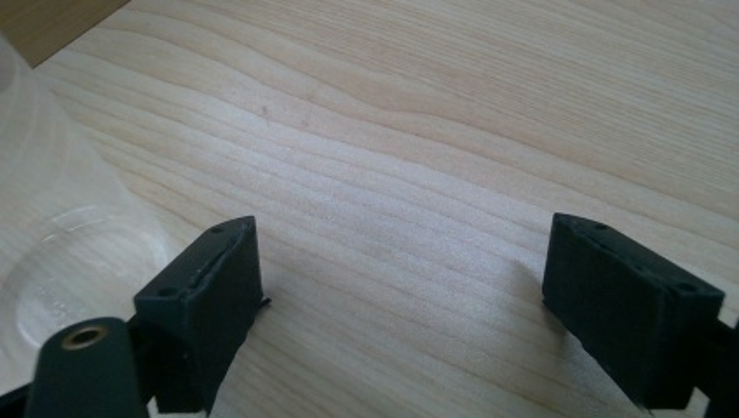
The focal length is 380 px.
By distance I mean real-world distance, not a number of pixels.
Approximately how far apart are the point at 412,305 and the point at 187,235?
0.227 feet

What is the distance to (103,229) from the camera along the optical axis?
11.4cm

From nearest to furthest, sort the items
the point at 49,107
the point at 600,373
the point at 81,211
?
the point at 600,373 < the point at 81,211 < the point at 49,107

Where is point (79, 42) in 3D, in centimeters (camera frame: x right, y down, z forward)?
(-12.0, -6.9, 15.6)

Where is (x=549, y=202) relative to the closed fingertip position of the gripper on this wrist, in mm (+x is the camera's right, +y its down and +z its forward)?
(47, -8, 5)

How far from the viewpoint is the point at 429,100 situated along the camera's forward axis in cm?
13.9

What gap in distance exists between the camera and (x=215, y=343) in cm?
6.8

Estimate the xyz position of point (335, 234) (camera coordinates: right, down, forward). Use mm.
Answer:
(-10, 8, 112)

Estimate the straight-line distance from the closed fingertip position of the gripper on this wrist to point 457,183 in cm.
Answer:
2.6

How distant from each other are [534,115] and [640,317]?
9.0cm

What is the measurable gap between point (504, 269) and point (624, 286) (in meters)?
0.042

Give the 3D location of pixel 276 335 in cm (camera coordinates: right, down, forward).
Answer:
(-2.4, 3.3, 9.8)

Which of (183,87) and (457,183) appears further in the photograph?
(183,87)

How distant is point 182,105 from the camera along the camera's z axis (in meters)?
0.139

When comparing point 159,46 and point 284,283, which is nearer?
point 284,283

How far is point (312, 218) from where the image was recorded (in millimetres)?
115

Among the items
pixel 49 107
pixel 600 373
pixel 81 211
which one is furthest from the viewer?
pixel 49 107

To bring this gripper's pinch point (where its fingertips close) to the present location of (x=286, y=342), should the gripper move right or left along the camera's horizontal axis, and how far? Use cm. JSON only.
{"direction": "left", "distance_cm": 3.0}

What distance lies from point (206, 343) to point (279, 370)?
0.034 meters

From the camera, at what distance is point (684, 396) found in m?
0.062

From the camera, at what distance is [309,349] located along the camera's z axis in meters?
0.096

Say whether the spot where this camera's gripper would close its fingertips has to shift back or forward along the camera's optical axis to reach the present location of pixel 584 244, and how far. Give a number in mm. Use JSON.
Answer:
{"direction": "back", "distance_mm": 38}

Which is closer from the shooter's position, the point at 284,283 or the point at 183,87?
the point at 284,283

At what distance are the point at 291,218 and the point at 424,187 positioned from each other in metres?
0.042

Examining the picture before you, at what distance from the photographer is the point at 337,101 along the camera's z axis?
0.139 meters

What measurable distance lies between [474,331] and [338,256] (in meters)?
0.042

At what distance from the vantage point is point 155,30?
6.29 inches
